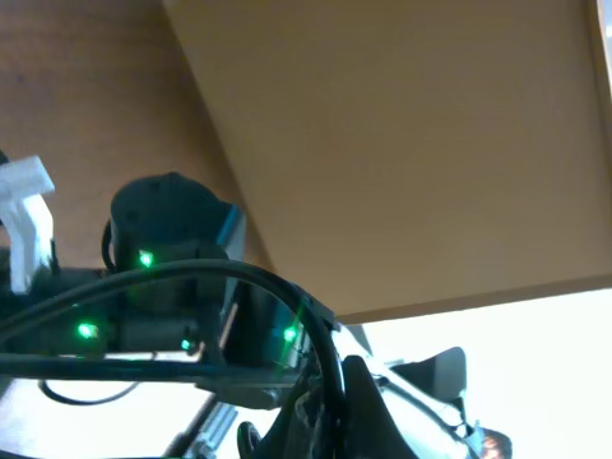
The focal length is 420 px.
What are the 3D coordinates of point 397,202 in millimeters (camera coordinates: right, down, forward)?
(202, -60, 900)

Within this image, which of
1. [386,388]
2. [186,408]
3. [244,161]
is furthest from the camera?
[244,161]

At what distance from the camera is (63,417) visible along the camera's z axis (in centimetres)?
52.4

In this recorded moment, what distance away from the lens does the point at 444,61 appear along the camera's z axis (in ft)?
2.515

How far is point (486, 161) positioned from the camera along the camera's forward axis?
0.805m

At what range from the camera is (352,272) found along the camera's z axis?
1.003m

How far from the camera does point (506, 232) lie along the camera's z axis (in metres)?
0.843

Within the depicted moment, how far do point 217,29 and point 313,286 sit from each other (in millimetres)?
623

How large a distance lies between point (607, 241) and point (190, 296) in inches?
33.64

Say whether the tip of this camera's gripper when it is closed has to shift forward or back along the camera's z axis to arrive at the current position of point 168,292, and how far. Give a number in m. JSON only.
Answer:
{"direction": "forward", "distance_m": 0.154}

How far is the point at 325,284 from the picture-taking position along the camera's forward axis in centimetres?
103.8

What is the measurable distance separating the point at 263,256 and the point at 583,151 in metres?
0.726

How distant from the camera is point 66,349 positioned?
26.0 centimetres

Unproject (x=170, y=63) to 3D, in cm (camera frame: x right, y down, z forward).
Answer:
(-28.2, -34.8, 89.2)

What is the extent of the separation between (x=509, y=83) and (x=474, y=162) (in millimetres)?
160

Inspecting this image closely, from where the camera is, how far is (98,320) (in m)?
0.259

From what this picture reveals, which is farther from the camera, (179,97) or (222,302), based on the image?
(179,97)

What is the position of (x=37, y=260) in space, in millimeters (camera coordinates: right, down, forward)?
(-158, 19, 259)

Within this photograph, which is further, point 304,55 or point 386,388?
point 304,55

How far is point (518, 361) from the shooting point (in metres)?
1.834

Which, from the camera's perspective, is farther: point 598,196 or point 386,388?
point 598,196

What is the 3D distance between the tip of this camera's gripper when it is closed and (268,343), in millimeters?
180

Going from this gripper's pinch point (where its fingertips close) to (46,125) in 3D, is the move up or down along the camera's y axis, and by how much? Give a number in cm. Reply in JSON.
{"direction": "up", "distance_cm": 17.8}

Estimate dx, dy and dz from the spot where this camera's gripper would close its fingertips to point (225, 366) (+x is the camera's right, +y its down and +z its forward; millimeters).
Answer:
(-57, 51, 166)

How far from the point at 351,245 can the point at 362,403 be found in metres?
0.911

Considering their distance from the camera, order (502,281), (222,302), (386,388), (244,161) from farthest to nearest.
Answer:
(244,161), (502,281), (386,388), (222,302)

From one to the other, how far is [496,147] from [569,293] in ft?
1.194
